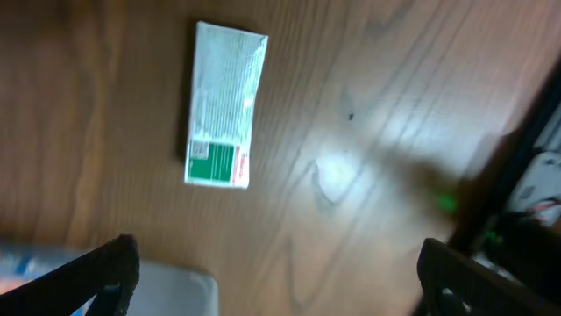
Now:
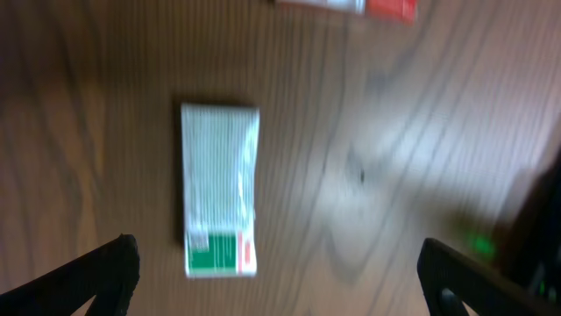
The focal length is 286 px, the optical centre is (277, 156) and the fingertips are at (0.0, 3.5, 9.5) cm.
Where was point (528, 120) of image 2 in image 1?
[502, 85]
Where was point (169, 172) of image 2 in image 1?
[178, 88]
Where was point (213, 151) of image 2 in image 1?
[223, 66]
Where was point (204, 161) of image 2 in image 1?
[214, 75]
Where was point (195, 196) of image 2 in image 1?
[201, 106]
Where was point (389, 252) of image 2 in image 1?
[365, 192]
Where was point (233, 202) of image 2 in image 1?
[235, 117]
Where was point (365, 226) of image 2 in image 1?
[347, 164]
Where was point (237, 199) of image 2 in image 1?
[239, 115]
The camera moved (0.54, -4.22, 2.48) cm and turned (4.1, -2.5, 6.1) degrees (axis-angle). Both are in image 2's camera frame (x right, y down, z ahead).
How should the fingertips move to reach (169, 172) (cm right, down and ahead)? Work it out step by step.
In image 1: (178, 88)
Lens distortion: small
Corrected for the turn = (178, 88) rotated by (-4.1, 2.5, -6.1) degrees = (188, 120)
Parallax in y = 120 - 172 = -52 px
Pixels from centre = 120 - 156 = -36 px
Depth = (focal length * move down - pixels from centre * move ahead) / parallax = (286 * (-4.22) - (-36) * 2.48) / (-52) = (-1206.92 - (-89.28)) / (-52) = -1117.64 / (-52) = 21.5 cm
Right of the camera = (x - centre x) * depth / focal length = (169 - 277) * 21.5 / 286 = -8.1 cm
Down from the camera = (y - centre y) * depth / focal length = (172 - 156) * 21.5 / 286 = 1.2 cm
From the fingertips = (right, down, depth) - fingertips = (-8.1, 1.2, 21.5) - (0.0, 3.5, 9.5) = (-8.1, -2.3, 12.0) cm
Would closing now pinch that exact spot? no
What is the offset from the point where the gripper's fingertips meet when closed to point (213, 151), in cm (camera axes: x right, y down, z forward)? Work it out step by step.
In image 1: (223, 66)
Lens distortion: small
Corrected for the turn = (223, 66) rotated by (-4.1, 2.5, -6.1) degrees = (229, 94)
Parallax in y = 94 - 151 = -57 px
Pixels from centre = 94 - 156 = -62 px
Depth = (focal length * move down - pixels from centre * move ahead) / parallax = (286 * (-4.22) - (-62) * 2.48) / (-57) = (-1206.92 - (-153.76)) / (-57) = -1053.16 / (-57) = 18.5 cm
Right of the camera = (x - centre x) * depth / focal length = (213 - 277) * 18.5 / 286 = -4.1 cm
Down from the camera = (y - centre y) * depth / focal length = (151 - 156) * 18.5 / 286 = -0.3 cm
From the fingertips = (right, down, depth) - fingertips = (-4.1, -0.3, 18.5) - (0.0, 3.5, 9.5) = (-4.1, -3.8, 9.0) cm
Would closing now pinch that exact spot? no
